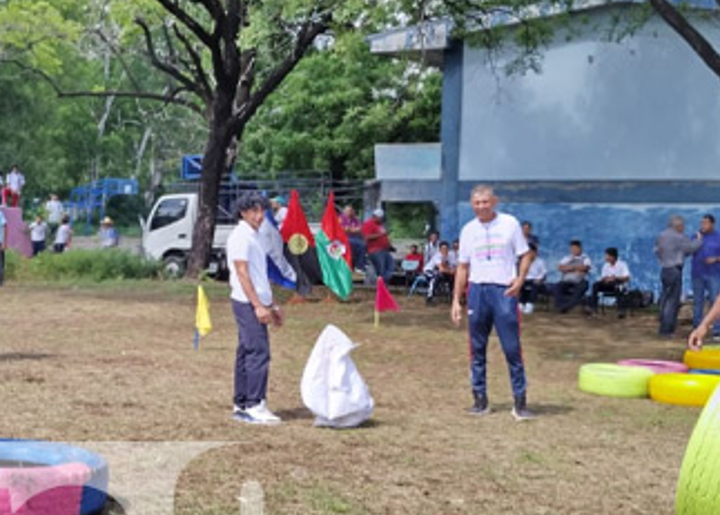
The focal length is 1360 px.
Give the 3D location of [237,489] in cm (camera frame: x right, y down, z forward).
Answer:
(-68, 129, 751)

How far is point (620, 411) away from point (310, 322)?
8516 millimetres

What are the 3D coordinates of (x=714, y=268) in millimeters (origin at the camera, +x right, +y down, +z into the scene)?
(4865, 171, 19303)

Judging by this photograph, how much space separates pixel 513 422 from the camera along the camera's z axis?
34.5 feet

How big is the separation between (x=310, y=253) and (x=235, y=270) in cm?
1483

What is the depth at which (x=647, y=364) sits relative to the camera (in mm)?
12868

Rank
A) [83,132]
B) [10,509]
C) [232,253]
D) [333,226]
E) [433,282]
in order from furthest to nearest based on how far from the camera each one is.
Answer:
[83,132] → [433,282] → [333,226] → [232,253] → [10,509]

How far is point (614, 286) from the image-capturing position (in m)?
23.1

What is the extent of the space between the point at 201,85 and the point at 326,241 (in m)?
8.06

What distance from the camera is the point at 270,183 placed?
36.6 metres

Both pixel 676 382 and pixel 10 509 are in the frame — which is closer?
pixel 10 509

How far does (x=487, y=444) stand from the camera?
944 cm

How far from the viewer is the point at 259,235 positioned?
969cm

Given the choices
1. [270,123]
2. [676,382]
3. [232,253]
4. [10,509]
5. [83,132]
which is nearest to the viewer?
[10,509]

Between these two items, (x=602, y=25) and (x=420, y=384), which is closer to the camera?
(x=420, y=384)

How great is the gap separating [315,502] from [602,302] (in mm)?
17134

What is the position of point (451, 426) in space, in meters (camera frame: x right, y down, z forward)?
(0.68, 1.26, 10.17)

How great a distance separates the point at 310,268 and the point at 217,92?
14.2 feet

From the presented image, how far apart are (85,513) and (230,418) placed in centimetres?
350

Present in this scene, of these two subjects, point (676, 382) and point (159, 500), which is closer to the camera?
point (159, 500)

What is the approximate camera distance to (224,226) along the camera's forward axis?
30325 millimetres

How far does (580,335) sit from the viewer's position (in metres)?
19.2

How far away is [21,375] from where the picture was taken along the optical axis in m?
11.9
